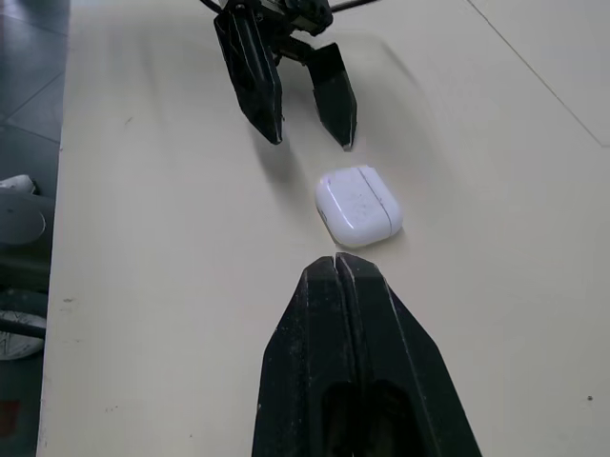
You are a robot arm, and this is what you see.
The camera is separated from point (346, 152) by 258 mm.
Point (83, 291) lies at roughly 193 mm from the camera.
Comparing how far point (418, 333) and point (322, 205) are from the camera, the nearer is point (418, 333).
